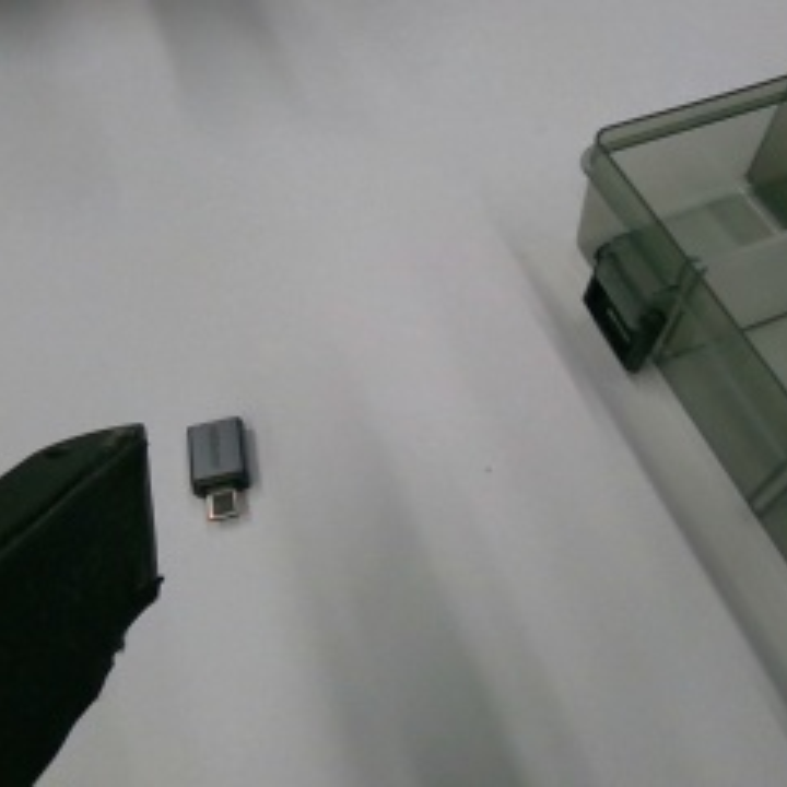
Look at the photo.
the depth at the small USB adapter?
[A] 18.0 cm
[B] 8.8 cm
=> [A] 18.0 cm
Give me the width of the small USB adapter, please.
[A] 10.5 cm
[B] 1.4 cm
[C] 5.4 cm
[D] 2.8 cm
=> [B] 1.4 cm
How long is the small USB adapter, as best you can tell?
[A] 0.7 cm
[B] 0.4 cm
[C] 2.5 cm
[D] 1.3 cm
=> [C] 2.5 cm
